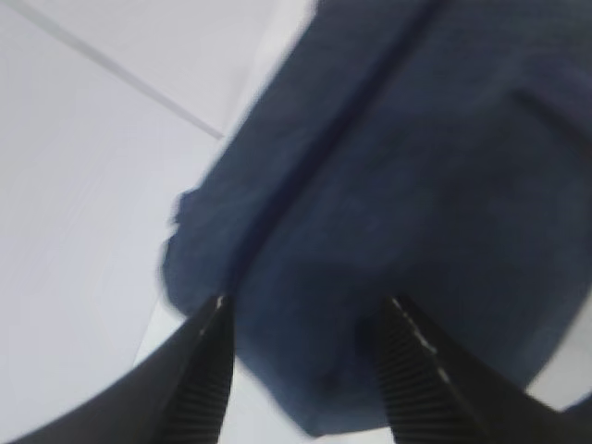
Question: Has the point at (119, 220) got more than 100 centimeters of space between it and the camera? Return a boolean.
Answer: false

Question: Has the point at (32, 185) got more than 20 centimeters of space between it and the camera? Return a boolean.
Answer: true

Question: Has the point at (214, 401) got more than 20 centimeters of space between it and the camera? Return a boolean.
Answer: false

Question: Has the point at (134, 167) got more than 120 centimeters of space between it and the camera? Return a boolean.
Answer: false

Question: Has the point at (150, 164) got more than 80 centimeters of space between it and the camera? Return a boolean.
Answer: false

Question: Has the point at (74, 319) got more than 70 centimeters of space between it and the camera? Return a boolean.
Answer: false

